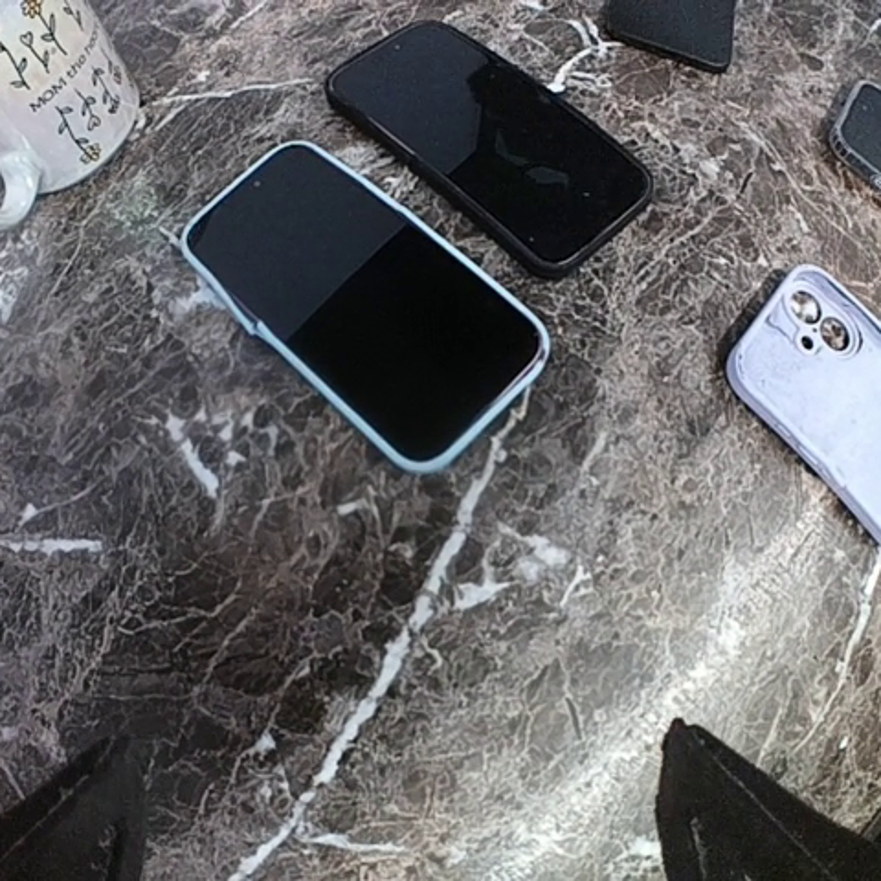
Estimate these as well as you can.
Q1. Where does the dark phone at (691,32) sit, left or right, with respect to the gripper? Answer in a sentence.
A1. For alignment with the dark phone at (691,32), the direction of travel is right.

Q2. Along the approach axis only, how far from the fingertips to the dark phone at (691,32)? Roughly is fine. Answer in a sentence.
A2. The forward distance from the fingertips along the gripper's pointing direction to the dark phone at (691,32) is 27cm.

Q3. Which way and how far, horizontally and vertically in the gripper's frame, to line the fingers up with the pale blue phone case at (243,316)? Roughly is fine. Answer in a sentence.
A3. To center the pale blue phone case at (243,316) on the tool axis, the gripper moves 6cm left and 4cm up.

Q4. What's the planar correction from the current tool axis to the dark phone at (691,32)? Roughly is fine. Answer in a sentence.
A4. Aligning the claw with the dark phone at (691,32) in the end effector's frame takes 16cm right and 18cm up.

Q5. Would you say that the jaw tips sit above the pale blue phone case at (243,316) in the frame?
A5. No.

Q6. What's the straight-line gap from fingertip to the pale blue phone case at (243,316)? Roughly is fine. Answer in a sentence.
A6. The Euclidean distance from the gripper fingertips to the pale blue phone case at (243,316) is 19cm.

